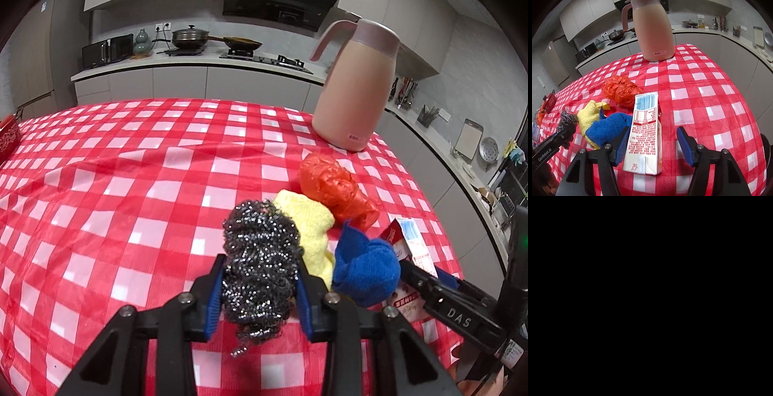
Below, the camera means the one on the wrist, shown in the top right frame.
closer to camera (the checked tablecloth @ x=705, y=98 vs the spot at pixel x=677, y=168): The spot at pixel x=677, y=168
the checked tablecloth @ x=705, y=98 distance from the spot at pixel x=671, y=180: 6 in
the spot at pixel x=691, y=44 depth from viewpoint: 48 in
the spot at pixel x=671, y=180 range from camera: 4 in
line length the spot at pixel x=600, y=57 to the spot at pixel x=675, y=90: 69 in
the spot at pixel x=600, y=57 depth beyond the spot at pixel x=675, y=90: 45 in
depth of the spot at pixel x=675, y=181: 4 in
